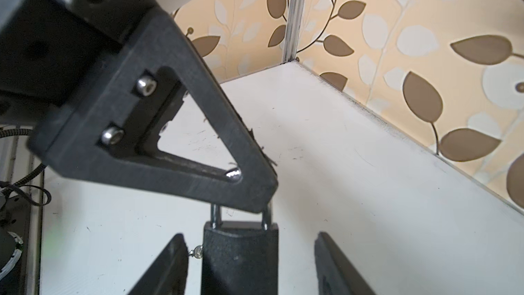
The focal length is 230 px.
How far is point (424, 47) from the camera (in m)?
0.498
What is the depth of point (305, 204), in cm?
40.9
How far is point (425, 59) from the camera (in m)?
0.503
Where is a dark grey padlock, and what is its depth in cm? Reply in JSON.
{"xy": [240, 244], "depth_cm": 9.1}
